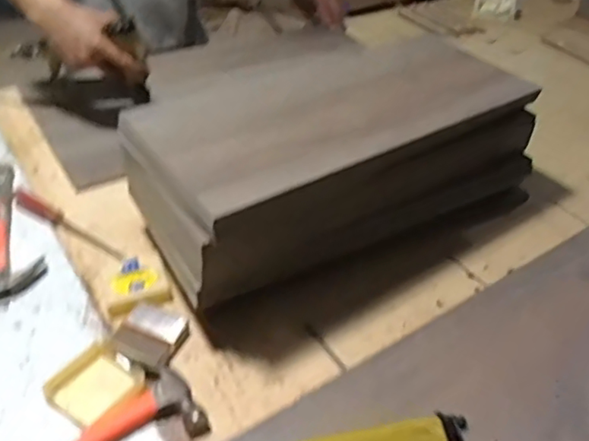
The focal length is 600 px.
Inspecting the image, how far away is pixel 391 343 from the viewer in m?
0.704

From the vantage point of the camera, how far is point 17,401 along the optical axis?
639 millimetres

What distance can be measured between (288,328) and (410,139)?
0.273 meters

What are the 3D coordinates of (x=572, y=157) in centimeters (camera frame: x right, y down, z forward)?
(48.8, -11.1, 100.5)

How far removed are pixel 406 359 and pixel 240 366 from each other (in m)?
0.183

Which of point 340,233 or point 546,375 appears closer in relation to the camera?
point 546,375

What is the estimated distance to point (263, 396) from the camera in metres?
0.649

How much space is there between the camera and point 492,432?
598mm

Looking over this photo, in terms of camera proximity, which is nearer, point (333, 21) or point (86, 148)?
point (86, 148)

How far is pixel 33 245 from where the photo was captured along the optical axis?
31.70 inches

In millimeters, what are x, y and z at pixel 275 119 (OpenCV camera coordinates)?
(-23, -126, 735)

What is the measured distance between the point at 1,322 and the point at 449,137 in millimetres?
577

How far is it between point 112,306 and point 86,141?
1.229 ft

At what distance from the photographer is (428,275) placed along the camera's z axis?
2.591ft

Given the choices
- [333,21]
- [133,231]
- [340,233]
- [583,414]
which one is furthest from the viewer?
[333,21]

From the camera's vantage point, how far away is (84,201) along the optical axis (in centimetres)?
85.6

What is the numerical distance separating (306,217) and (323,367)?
16.7 centimetres

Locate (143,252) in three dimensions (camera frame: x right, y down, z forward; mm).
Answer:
(-194, 39, 794)

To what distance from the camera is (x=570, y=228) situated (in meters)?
0.880

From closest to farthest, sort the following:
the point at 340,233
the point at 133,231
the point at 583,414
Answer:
the point at 583,414 < the point at 340,233 < the point at 133,231

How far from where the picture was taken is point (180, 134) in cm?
67.9

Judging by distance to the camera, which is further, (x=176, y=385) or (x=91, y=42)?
(x=91, y=42)

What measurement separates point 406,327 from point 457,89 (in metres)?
0.336
